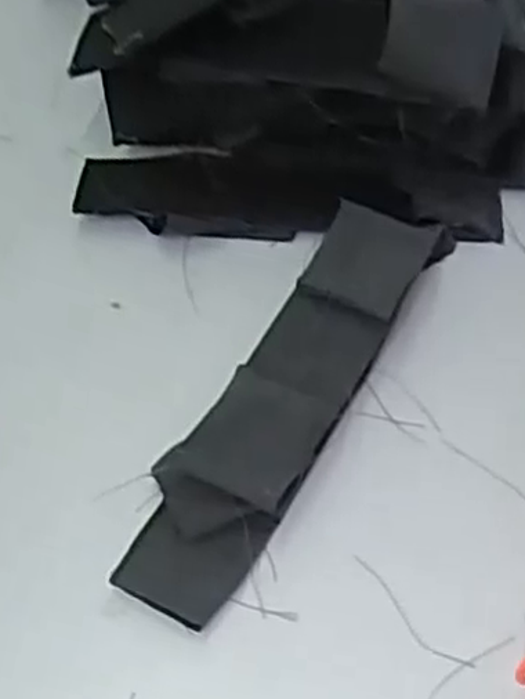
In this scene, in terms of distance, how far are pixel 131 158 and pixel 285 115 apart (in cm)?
8.4

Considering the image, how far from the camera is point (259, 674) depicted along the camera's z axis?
0.338 m

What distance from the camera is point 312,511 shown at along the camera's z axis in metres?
0.374

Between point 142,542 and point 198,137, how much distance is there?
8.44 inches

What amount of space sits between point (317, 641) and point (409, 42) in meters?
0.251

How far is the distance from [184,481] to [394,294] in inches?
4.65

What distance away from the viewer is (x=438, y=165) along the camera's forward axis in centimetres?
47.0

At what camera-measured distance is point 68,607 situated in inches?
14.08

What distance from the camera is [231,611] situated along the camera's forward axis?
353 millimetres

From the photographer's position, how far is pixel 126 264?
0.466 metres

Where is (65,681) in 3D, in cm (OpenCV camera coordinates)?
(-7.2, 12.2, 34.2)

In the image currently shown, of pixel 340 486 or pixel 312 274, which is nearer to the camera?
pixel 340 486

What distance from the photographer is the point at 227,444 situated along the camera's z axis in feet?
1.228

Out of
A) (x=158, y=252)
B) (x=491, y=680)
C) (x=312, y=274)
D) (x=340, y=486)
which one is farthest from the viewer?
(x=158, y=252)

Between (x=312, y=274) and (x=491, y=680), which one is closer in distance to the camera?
(x=491, y=680)

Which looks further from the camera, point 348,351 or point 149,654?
point 348,351

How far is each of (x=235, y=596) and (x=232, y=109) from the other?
23.2 cm

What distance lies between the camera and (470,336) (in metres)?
0.428

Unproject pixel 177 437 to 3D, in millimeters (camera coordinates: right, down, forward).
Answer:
(-35, 37, 397)

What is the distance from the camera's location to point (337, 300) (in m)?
0.410

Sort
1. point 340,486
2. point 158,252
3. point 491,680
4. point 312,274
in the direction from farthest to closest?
point 158,252, point 312,274, point 340,486, point 491,680

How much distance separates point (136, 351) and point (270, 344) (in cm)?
6.5

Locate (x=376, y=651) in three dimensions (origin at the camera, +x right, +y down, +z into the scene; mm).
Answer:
(42, 112, 342)
